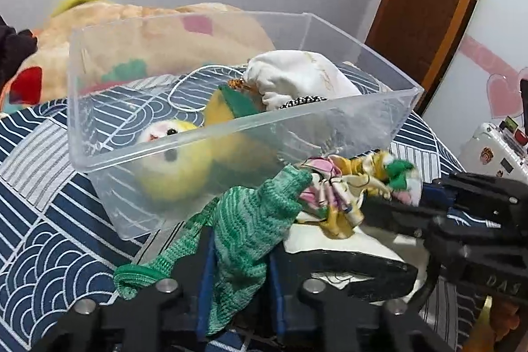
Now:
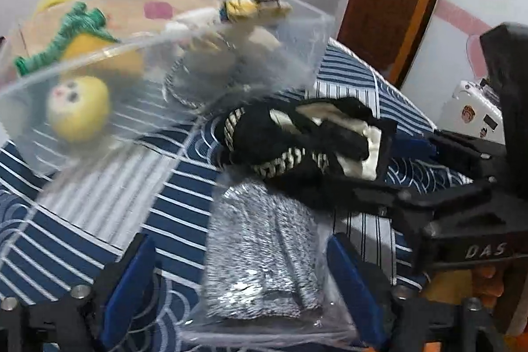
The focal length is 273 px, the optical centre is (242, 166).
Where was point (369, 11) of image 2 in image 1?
[392, 38]
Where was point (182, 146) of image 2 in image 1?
hidden
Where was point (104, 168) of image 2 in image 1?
hidden
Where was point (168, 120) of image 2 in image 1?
hidden
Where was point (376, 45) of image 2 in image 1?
hidden
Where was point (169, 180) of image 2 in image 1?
hidden
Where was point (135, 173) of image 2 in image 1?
hidden
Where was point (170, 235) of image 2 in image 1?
hidden
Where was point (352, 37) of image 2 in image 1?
hidden
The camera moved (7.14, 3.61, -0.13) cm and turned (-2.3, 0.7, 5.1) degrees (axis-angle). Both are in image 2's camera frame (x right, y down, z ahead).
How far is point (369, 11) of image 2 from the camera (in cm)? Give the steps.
Match in image 1: (392, 38)
Lens distortion: too large to triangulate
Estimated depth: about 176.4 cm
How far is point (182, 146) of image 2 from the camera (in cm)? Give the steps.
Match in image 1: hidden, so can't triangulate
Estimated depth: about 18.3 cm
